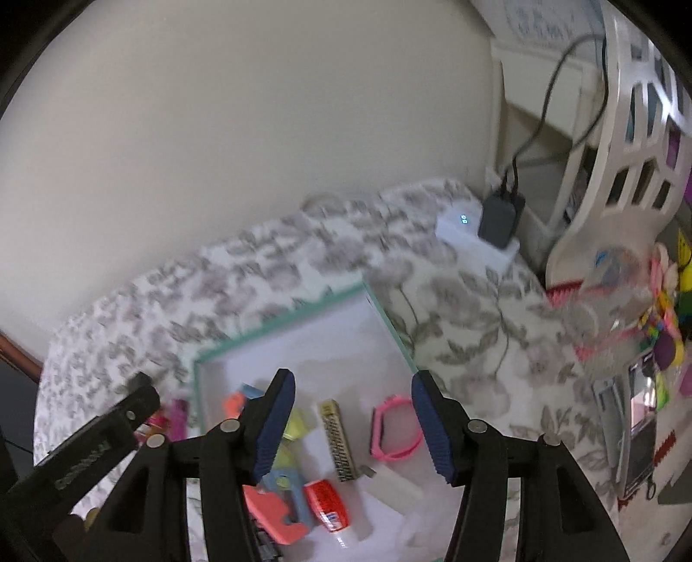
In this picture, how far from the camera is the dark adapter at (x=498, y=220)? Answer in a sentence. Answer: The scene depth at the dark adapter at (x=498, y=220) is 10.3 in.
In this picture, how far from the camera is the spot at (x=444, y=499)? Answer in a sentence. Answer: The scene depth at the spot at (x=444, y=499) is 7.2 in.
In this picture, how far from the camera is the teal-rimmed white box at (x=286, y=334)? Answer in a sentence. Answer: The scene depth at the teal-rimmed white box at (x=286, y=334) is 12.1 in.
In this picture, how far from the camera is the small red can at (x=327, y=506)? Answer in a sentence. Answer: The scene depth at the small red can at (x=327, y=506) is 7.2 in.
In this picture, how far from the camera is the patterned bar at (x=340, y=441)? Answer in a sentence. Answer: The scene depth at the patterned bar at (x=340, y=441) is 8.4 in.
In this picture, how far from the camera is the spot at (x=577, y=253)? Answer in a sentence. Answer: The scene depth at the spot at (x=577, y=253) is 9.8 in.
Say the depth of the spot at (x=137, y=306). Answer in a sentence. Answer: The distance from the camera to the spot at (x=137, y=306) is 15.8 in.
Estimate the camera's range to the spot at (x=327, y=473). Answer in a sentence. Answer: The distance between the lens and the spot at (x=327, y=473) is 8.5 in.
